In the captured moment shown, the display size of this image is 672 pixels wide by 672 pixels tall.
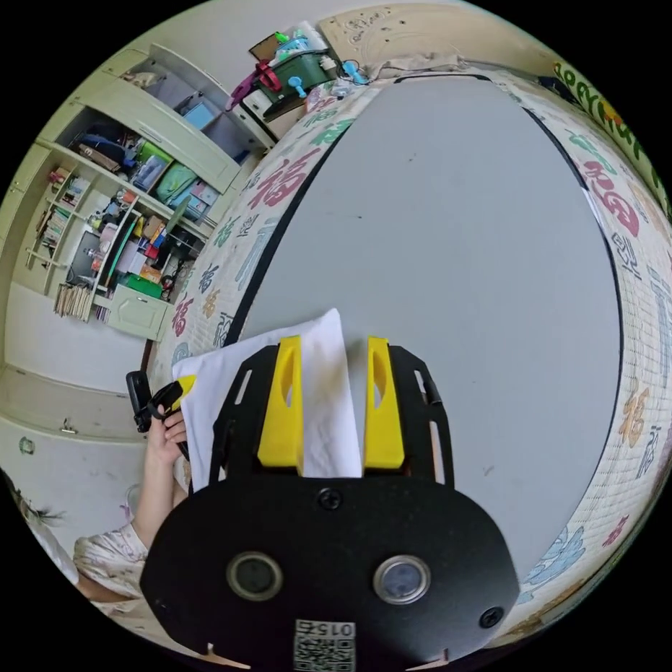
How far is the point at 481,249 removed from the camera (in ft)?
0.566

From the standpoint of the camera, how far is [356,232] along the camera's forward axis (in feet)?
0.830

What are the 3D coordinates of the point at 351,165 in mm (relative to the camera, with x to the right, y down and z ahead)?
(30, -318, 308)

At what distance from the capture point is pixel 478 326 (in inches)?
6.23

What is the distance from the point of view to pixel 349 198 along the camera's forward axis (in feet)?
0.919

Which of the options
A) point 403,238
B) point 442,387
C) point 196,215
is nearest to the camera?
point 442,387

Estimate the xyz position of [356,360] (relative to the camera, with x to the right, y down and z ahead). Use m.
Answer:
(0.020, 0.024, 0.203)

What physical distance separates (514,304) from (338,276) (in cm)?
19.4

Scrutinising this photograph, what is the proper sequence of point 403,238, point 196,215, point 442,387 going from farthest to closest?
point 196,215, point 403,238, point 442,387

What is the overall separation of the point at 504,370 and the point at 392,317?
0.116 meters

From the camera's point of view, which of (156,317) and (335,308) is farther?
(156,317)

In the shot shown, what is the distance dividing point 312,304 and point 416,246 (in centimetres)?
13.9

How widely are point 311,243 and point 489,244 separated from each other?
0.233 m

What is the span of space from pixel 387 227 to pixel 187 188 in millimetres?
3009

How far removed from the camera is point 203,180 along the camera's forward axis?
73.93 inches

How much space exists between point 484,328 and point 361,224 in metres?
0.199

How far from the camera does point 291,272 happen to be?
0.944 feet

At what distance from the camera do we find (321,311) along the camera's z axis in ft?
0.792

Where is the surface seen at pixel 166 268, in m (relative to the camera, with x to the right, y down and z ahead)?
(-2.436, -0.992, 2.267)

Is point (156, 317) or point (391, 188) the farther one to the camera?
point (156, 317)

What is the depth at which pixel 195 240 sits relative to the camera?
2118 millimetres

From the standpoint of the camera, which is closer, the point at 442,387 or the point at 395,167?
the point at 442,387

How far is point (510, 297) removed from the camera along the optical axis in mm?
149
